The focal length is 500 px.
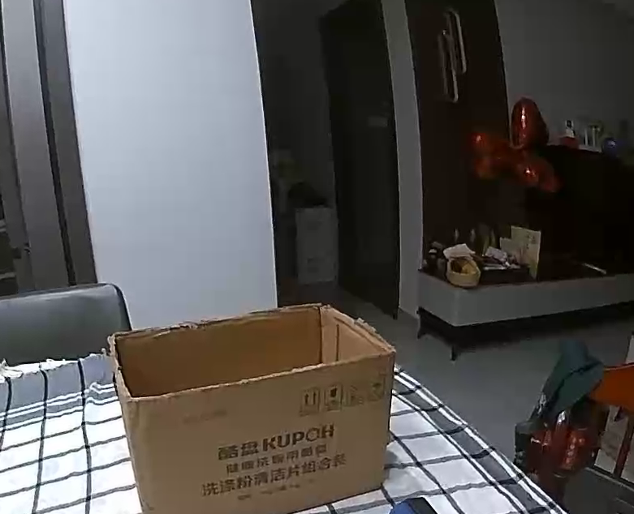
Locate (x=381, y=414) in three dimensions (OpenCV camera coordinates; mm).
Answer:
(62, 137, 432)

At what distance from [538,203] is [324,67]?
1.909m

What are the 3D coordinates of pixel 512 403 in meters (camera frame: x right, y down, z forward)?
(0.921, 0.602, 2.092)

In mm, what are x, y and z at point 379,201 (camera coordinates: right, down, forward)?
(422, -373, 3301)

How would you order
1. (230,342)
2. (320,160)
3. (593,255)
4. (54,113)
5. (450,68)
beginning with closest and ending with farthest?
(230,342) → (54,113) → (450,68) → (593,255) → (320,160)

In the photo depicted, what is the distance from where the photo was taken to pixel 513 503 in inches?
17.03

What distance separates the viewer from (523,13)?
2809mm

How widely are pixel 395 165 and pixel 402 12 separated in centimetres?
93.8

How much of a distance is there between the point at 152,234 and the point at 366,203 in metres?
2.143

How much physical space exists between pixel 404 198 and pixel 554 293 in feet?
3.444

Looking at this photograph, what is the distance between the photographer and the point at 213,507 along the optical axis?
14.92 inches

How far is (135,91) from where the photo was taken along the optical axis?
4.697ft

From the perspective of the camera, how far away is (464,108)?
2713 mm

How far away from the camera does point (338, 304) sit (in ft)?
11.378

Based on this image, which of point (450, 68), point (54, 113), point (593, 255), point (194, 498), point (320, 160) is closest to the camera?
point (194, 498)

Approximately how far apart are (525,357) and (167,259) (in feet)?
6.626

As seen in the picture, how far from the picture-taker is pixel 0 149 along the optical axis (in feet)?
4.970

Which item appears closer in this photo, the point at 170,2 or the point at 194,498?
the point at 194,498

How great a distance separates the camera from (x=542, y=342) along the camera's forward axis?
2.817 m

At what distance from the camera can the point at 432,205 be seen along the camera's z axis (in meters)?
2.773

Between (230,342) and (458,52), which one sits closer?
(230,342)

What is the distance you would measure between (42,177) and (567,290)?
277.8 cm
